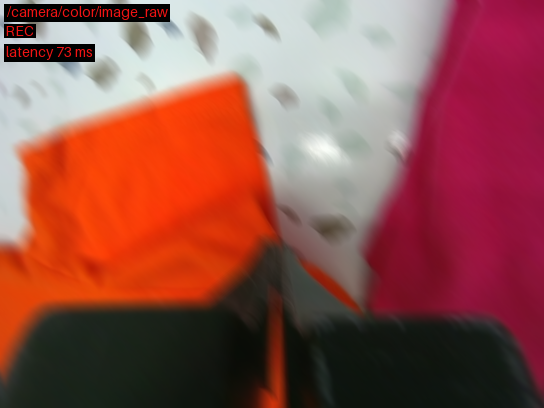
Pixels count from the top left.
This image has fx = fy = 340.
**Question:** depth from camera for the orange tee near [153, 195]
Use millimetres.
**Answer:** approximately 199 millimeters

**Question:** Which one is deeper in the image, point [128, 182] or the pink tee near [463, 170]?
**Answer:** point [128, 182]

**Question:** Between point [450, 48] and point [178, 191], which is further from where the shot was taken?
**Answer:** point [178, 191]

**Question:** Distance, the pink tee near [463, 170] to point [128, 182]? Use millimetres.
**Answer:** approximately 177 millimeters

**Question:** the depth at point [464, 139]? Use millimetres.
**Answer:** approximately 122 millimeters

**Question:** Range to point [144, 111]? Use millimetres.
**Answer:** approximately 190 millimeters

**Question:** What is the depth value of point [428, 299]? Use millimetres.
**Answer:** approximately 142 millimeters

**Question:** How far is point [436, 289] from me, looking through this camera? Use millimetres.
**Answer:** approximately 140 millimeters

